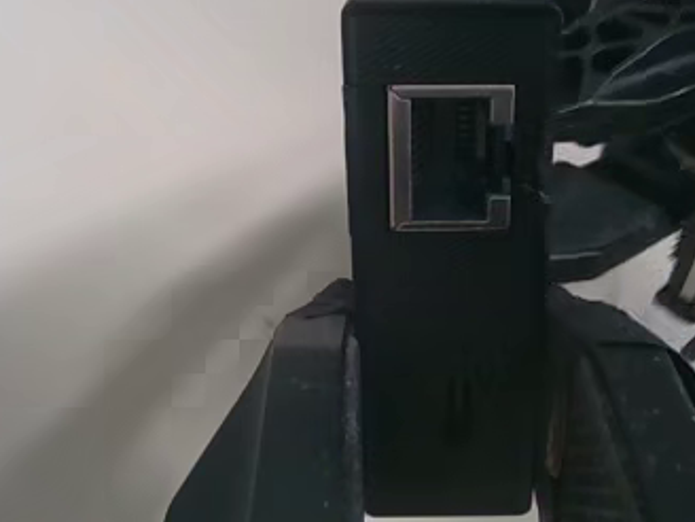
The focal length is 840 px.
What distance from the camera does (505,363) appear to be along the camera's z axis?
0.088 m

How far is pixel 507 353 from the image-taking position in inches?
3.45

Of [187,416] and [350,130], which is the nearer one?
[350,130]

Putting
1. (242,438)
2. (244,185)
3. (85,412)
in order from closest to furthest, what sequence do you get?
(242,438), (85,412), (244,185)

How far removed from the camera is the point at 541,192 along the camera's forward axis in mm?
84

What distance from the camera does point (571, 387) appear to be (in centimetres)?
7.8

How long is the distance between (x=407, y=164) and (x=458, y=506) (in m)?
0.039

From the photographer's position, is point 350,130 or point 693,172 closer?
point 350,130

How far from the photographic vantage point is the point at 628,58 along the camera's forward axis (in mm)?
149

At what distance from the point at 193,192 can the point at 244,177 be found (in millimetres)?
25

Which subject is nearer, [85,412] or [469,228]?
[469,228]

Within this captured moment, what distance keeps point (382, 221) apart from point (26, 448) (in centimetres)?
9.9

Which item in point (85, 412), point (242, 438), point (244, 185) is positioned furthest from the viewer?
point (244, 185)

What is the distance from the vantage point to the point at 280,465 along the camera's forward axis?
66 millimetres

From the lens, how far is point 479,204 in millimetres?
85

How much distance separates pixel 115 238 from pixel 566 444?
148 mm

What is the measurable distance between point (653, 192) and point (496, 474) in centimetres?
9.7

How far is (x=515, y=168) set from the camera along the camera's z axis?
84 millimetres

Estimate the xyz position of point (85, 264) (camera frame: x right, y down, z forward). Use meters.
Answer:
(-0.059, 0.001, 0.192)

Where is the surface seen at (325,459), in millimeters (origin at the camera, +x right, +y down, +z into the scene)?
(-2, 16, 67)

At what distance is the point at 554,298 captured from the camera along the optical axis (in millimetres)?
88

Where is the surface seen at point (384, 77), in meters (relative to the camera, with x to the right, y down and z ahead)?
(0.004, -0.018, 0.083)
